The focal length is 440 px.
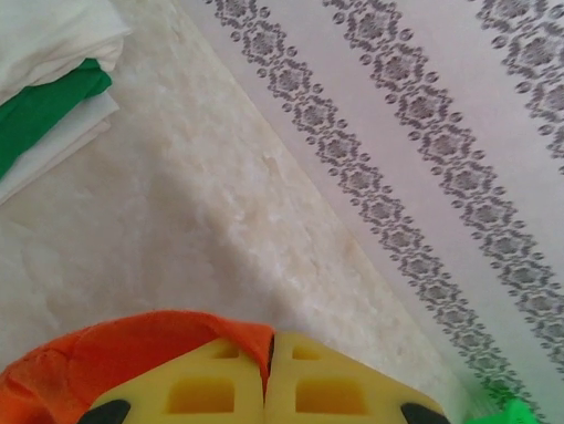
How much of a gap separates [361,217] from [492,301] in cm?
24.3

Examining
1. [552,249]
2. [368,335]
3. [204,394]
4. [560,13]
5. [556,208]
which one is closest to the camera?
[204,394]

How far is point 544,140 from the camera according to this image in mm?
518

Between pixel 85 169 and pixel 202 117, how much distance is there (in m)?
0.181

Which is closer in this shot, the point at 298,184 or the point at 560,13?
the point at 560,13

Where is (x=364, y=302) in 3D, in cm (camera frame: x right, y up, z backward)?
(12.7, -14.1, -68.9)

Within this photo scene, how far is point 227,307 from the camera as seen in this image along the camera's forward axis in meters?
0.492

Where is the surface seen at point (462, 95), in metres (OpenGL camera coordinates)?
(0.215, 0.138, -0.521)

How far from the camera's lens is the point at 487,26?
18.35 inches

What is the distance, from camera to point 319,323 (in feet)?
1.957

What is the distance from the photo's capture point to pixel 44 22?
31.2 centimetres

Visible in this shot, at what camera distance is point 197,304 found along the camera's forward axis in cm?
46.3

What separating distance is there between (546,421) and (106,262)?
83.3cm

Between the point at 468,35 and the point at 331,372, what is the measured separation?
1.643ft

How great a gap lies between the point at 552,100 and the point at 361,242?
33.9cm

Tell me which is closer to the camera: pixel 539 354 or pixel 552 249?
pixel 552 249

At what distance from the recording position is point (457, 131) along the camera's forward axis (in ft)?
1.802

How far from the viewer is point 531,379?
766 mm

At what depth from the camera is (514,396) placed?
2.655 ft

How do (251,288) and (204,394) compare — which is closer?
(204,394)

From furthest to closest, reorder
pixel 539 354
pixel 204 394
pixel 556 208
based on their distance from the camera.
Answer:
pixel 539 354 → pixel 556 208 → pixel 204 394

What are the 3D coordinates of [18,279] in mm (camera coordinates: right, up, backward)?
(-214, -55, -343)

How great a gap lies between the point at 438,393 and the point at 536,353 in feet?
0.562
